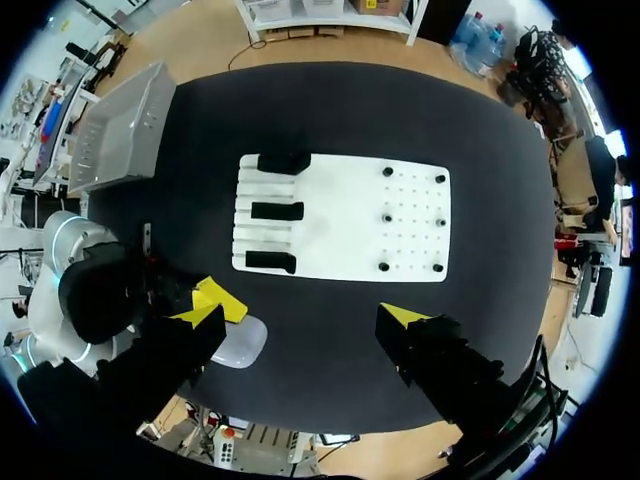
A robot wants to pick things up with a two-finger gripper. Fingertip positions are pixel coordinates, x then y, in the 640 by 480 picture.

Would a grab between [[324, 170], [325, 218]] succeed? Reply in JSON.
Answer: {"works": false, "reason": "misses"}

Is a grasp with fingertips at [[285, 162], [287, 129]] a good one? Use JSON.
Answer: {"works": false, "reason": "finger_hits_object"}

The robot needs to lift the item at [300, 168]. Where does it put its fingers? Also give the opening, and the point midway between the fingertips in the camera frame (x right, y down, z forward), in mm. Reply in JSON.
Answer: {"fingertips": [[284, 184], [288, 149]], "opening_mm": 48, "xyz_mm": [-27, -85, 257]}

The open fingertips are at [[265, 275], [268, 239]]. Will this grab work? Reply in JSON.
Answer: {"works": true}

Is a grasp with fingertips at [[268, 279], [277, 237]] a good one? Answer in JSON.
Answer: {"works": true}

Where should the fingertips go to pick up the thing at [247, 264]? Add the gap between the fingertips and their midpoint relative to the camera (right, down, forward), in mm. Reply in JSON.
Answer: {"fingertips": [[274, 274], [275, 242]], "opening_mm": 41, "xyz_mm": [-41, 32, 260]}

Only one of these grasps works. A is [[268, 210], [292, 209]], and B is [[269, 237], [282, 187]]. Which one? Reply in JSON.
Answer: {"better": "B", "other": "too_narrow"}

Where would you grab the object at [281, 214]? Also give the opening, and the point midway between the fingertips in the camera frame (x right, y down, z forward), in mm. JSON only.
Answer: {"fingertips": [[279, 228], [281, 195]], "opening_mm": 41, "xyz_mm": [-34, -26, 259]}

